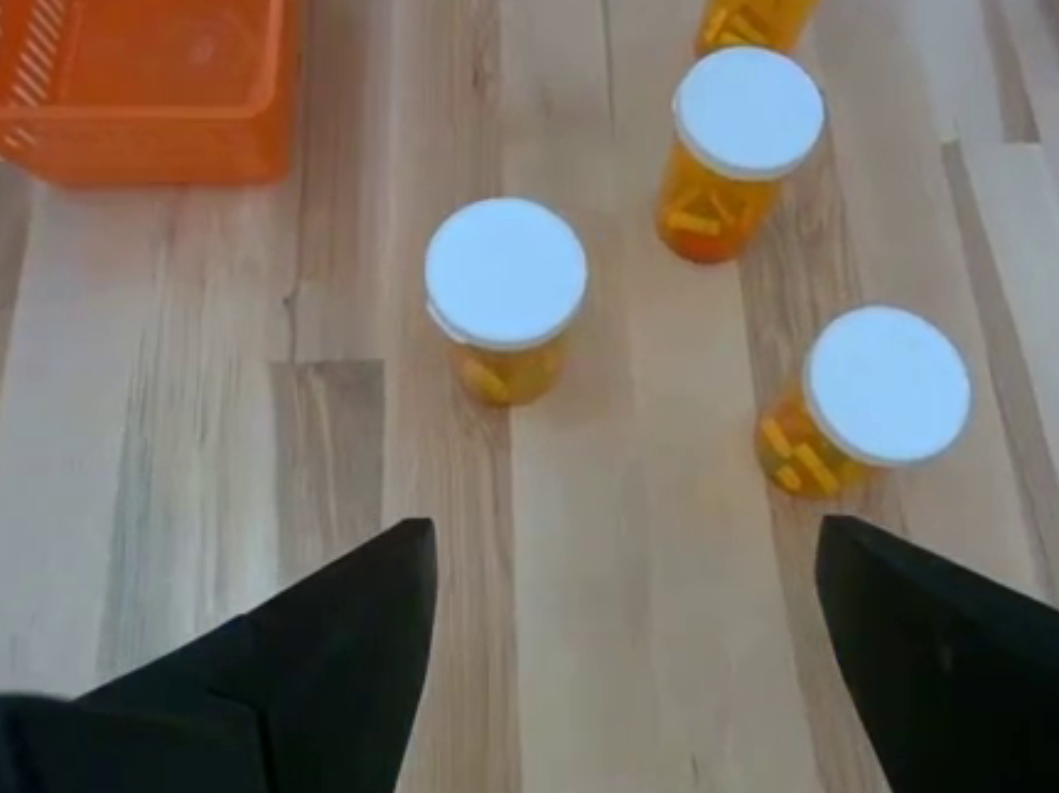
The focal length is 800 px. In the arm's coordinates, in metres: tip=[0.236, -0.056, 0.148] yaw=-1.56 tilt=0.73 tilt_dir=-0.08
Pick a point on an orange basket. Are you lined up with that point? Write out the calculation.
Orange basket: at (106, 72)
Going straight down, the gripper lands at: (561, 655)
Error right in the image ≈ -0.179 m
Error up in the image ≈ 0.217 m
Image right, in the arm's axes = (cos(yaw), sin(yaw)) = (cos(-1.56), sin(-1.56)) = (0.011, -1.000)
Image up, in the arm's axes = (-sin(yaw), cos(yaw)) = (1.000, 0.011)
Move = error right * image right + error up * image up = -0.179 * (0.011, -1.000) + 0.217 * (1.000, 0.011) = (0.215, 0.181) m
Goal = tip + move = (0.236, -0.056) + (0.215, 0.181) = (0.451, 0.125) m
Distance to move = sqrt(0.215^2 + 0.181^2) = 0.281 m
Lined up (within 0.02 m)? 0.281 >= 0.02, so no
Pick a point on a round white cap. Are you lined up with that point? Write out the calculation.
Round white cap: at (745, 101)
Going straight down, the gripper lands at: (561, 655)
Error right in the image ≈ 0.052 m
Error up in the image ≈ 0.156 m
Image right, in the arm's axes = (cos(yaw), sin(yaw)) = (cos(-1.56), sin(-1.56)) = (0.011, -1.000)
Image up, in the arm's axes = (-sin(yaw), cos(yaw)) = (1.000, 0.011)
Move = error right * image right + error up * image up = 0.052 * (0.011, -1.000) + 0.156 * (1.000, 0.011) = (0.157, -0.050) m
Goal = tip + move = (0.236, -0.056) + (0.157, -0.050) = (0.393, -0.106) m
Distance to move = sqrt(0.157^2 + (-0.050)^2) = 0.165 m
Lined up (within 0.02 m)? 0.165 >= 0.02, so no
